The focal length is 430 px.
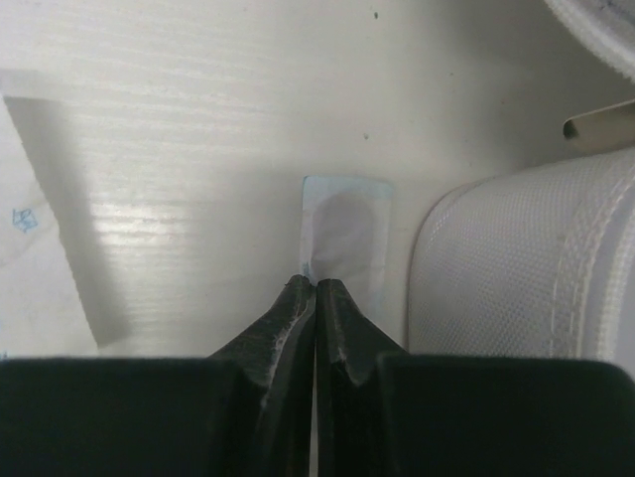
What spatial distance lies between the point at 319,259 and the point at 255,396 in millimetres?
106

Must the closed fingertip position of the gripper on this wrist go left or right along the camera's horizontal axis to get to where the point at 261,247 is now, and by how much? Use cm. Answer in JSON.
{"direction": "left", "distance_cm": 1.9}

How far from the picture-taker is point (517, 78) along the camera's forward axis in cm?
16.8

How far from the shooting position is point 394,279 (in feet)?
0.520

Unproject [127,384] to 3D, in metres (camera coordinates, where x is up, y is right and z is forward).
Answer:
(-0.011, -0.015, 0.033)

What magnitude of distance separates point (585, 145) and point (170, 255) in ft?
0.409

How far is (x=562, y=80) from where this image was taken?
0.173m

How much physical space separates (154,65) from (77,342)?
0.293ft

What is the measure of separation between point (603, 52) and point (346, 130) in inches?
3.40

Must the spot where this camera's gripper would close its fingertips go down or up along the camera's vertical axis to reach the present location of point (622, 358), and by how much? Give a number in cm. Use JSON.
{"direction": "down", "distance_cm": 3.2}

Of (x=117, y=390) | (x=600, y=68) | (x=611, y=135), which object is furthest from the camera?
(x=600, y=68)

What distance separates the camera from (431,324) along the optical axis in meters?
0.141

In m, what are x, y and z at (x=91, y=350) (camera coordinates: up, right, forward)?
(-0.032, -0.064, 0.122)

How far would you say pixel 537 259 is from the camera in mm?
95

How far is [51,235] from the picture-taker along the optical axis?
11.9 centimetres

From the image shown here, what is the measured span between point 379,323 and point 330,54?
0.099 metres

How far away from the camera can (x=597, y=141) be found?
0.328 ft

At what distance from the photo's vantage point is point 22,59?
0.434 ft

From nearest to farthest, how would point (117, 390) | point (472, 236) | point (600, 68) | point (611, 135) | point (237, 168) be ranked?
point (117, 390), point (611, 135), point (472, 236), point (237, 168), point (600, 68)

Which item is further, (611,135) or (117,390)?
(611,135)

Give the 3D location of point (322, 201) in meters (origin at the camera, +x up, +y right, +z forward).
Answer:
(0.013, 0.002, 0.153)

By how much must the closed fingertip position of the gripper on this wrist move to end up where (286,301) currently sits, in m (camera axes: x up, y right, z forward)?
(0.000, -0.008, -0.032)

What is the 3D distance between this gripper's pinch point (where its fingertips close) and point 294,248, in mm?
16

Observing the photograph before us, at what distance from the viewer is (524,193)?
11.2cm

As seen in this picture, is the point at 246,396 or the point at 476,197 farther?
the point at 476,197

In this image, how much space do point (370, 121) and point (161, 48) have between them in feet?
0.247

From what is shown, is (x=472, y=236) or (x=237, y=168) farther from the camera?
(x=237, y=168)
